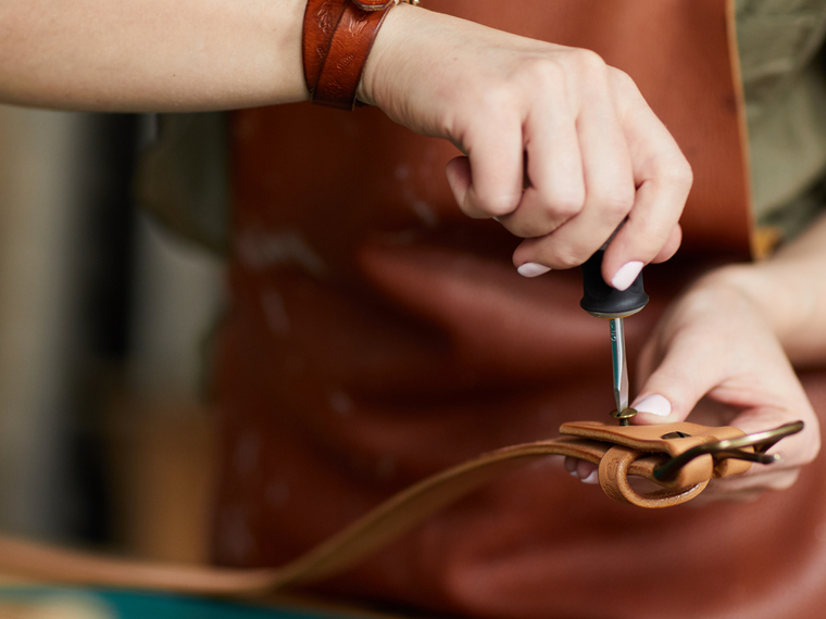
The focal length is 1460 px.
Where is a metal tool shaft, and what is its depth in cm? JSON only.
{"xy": [620, 371], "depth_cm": 61.4}
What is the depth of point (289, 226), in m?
0.803
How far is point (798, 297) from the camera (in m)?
0.751
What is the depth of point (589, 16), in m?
0.705
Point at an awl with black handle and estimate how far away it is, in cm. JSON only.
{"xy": [615, 314], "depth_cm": 58.7}
